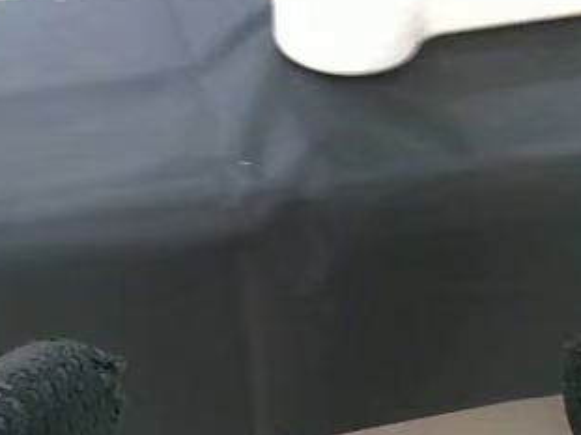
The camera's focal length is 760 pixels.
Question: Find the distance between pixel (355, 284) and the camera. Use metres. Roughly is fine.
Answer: About 0.29 m.

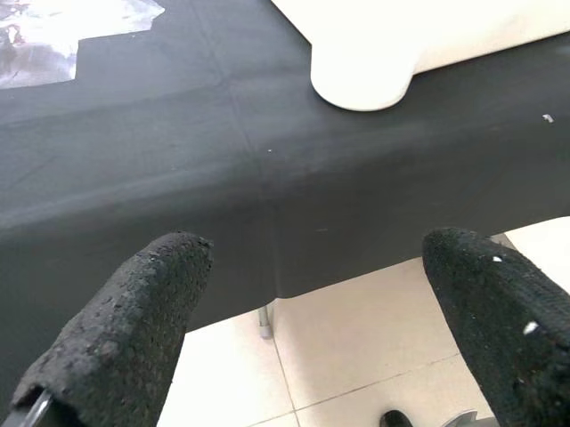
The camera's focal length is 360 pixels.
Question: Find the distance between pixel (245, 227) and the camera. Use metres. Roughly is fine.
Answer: About 0.23 m.

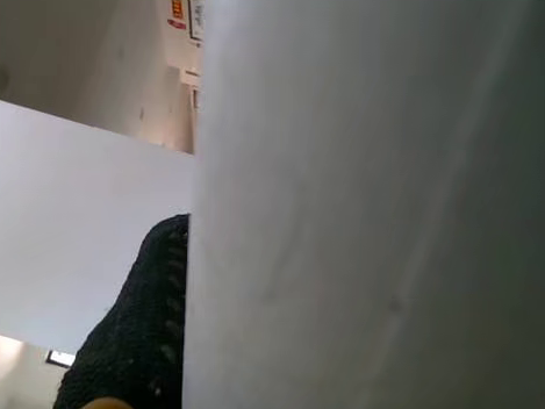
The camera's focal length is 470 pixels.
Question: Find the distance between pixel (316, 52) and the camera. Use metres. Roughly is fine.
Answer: About 0.05 m.

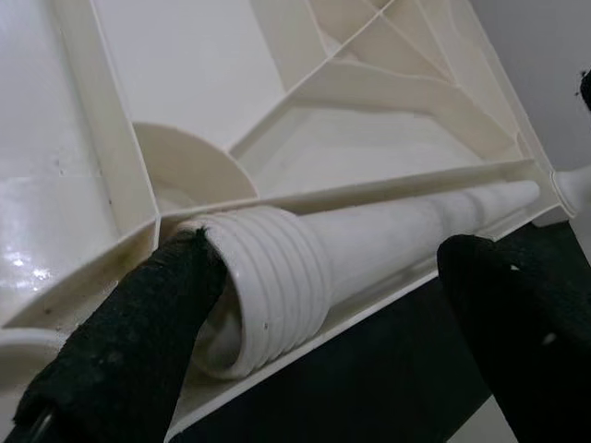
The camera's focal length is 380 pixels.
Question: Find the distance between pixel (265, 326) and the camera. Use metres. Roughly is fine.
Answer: About 0.09 m.

